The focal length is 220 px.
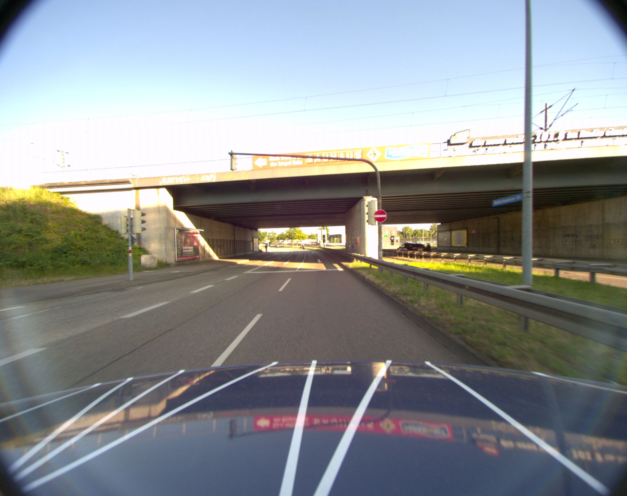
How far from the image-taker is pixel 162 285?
35.3 ft

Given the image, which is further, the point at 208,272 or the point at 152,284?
the point at 208,272

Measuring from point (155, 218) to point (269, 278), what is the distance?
1166 cm

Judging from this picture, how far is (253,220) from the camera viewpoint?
30645 mm

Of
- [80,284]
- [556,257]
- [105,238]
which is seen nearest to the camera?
[80,284]

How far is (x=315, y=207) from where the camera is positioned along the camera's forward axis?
21177mm

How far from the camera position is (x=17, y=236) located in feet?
40.9

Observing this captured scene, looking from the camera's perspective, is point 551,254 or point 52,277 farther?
point 551,254

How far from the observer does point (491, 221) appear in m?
28.5

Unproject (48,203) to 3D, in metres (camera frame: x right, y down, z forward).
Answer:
(-19.47, -3.41, 16.11)

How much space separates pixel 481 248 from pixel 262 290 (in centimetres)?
3316

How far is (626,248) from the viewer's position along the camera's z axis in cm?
1631

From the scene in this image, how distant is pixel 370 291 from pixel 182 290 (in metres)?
7.68

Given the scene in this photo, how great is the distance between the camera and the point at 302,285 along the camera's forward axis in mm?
9658

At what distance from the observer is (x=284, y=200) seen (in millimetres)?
17510

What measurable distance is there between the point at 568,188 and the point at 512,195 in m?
2.85

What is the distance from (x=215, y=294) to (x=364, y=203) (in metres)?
11.8

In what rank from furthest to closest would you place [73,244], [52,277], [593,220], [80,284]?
1. [593,220]
2. [73,244]
3. [52,277]
4. [80,284]

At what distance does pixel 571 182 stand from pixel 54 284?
30.7 metres

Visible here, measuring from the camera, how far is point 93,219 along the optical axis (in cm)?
1746

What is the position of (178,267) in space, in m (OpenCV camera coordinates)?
(-10.82, 1.37, 17.53)

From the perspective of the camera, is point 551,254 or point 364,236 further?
point 551,254

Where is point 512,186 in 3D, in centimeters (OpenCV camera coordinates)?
(1385, -443, 1539)
